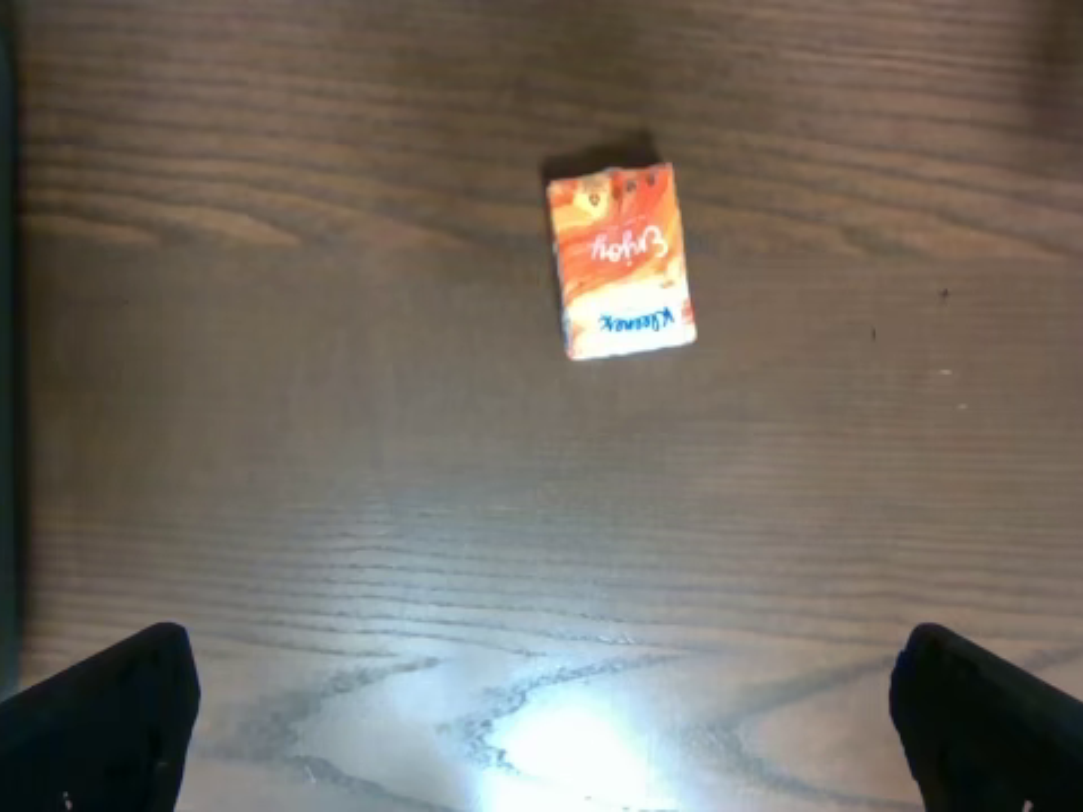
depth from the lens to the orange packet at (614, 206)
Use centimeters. Around 29.4 cm.
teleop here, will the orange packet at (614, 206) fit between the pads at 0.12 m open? Yes.
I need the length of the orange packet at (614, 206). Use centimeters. Around 7.5 cm.
